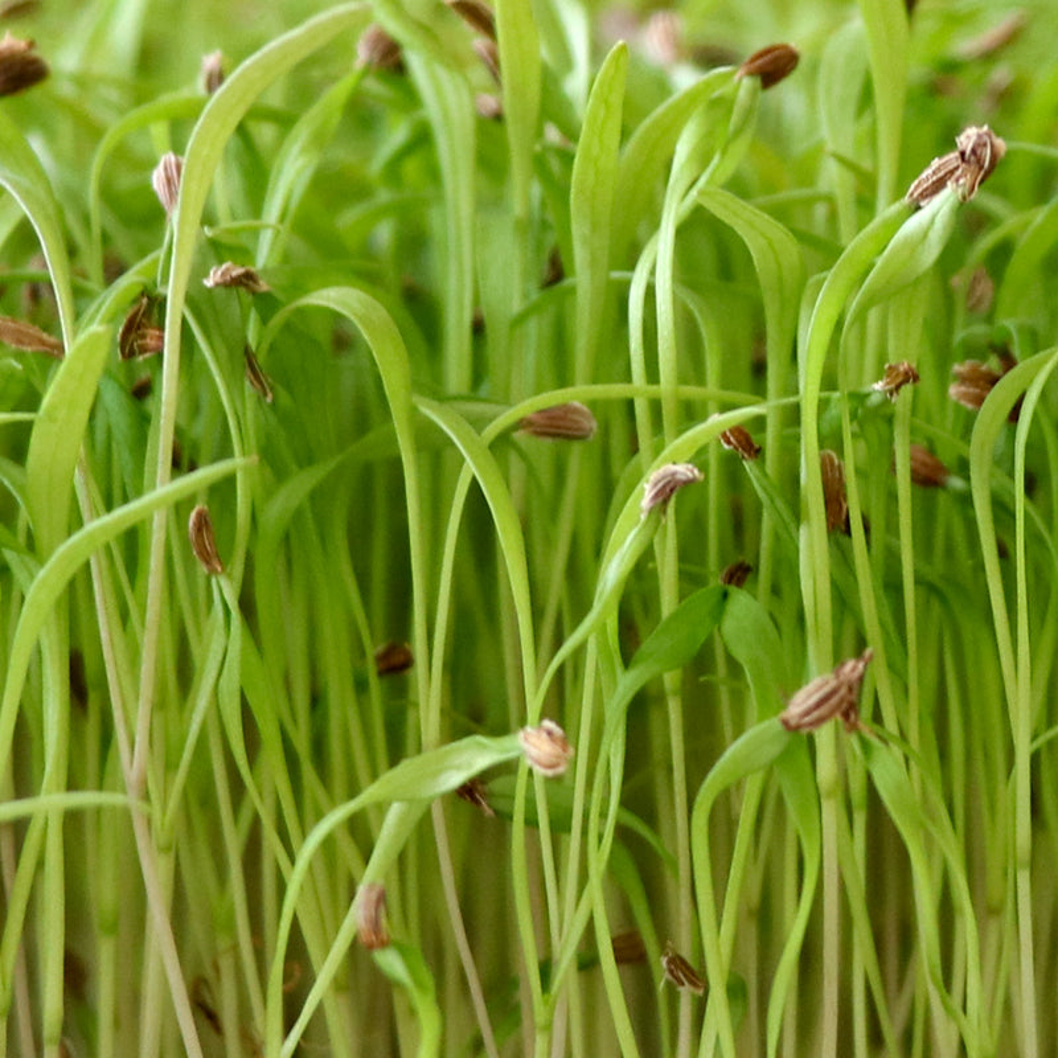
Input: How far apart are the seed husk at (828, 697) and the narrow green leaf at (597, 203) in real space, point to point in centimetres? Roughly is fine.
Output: 3
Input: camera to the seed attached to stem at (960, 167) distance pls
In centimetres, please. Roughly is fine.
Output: 8
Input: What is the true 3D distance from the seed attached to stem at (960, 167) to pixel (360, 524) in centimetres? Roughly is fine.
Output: 4
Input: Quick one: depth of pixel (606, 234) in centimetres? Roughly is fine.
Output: 9
